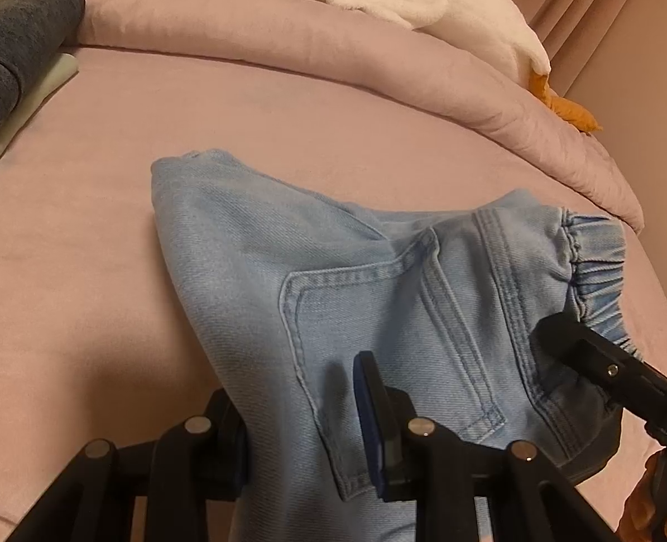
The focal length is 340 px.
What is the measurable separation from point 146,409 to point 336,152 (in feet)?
0.738

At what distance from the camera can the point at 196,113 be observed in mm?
233

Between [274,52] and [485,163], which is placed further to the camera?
[485,163]

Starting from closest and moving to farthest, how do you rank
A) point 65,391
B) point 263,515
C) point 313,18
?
point 263,515
point 65,391
point 313,18

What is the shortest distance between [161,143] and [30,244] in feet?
0.370

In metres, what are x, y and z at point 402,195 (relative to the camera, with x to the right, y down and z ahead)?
(0.055, -0.060, 0.265)

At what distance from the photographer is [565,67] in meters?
1.036

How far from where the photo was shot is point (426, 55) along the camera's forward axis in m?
0.345

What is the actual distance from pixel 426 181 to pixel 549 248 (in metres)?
0.151

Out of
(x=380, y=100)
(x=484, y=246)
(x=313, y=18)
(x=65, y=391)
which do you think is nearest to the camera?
(x=65, y=391)

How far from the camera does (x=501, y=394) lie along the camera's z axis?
14.3 centimetres

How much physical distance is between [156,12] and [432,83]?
311 mm

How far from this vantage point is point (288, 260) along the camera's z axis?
149 mm

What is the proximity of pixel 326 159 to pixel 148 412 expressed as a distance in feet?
0.692

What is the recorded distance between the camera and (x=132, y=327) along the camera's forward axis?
5.40 inches

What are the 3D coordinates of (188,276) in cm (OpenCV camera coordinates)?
(-5.5, 0.2, 12.2)

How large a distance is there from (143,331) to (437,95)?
1.262 feet

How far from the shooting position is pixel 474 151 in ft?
1.219

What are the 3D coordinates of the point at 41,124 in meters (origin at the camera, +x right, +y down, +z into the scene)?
(-0.220, -0.114, 0.171)

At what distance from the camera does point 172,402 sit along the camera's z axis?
0.128 m

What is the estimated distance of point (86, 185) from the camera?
164 mm

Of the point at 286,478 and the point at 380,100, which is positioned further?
the point at 380,100

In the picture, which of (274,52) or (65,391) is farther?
(274,52)
